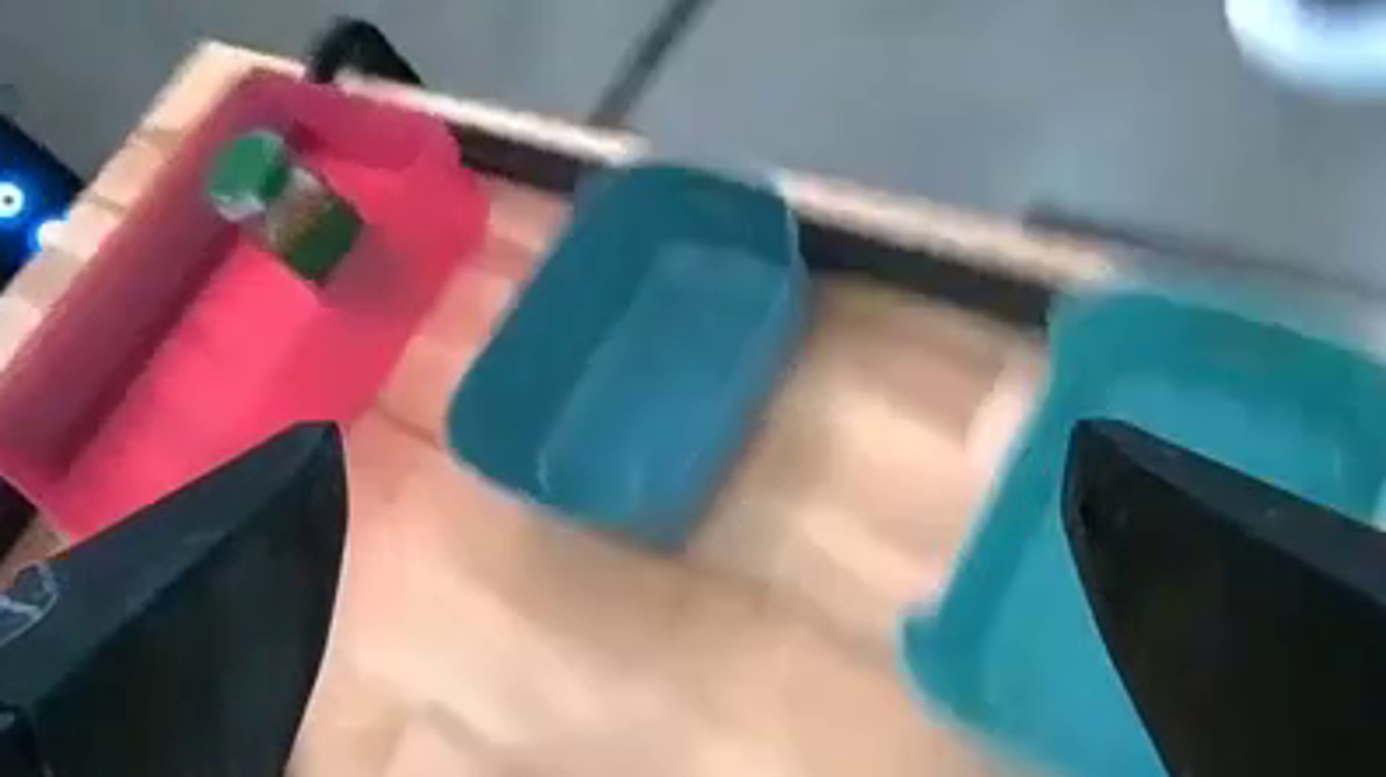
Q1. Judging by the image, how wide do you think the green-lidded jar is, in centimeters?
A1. 4.1 cm

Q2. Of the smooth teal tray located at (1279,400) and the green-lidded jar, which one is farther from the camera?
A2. The green-lidded jar

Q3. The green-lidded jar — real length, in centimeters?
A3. 7.3 cm

